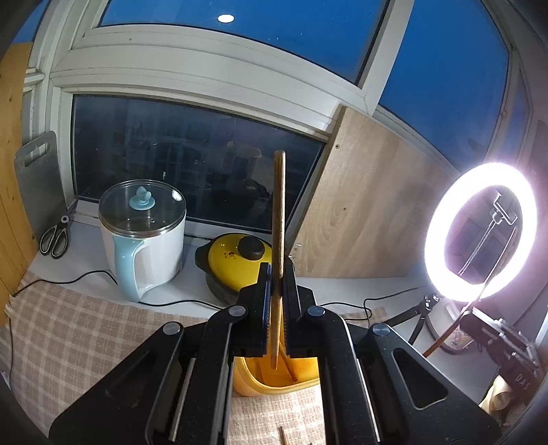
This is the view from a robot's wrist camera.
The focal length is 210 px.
(1) please estimate depth for the spot at (371, 164)
I need it in cm. Just the number.
Solution: 42.2
(2) Which is the far one, the spot at (128, 115) or the spot at (250, 307)?
Solution: spot at (128, 115)
(3) I need to know if the spot at (172, 108) is closer than 52 cm to the camera. Reply YES or NO.
Solution: YES.
(4) Who's closer to the camera, the spot at (434, 117) or the spot at (274, 80)?
Solution: spot at (274, 80)
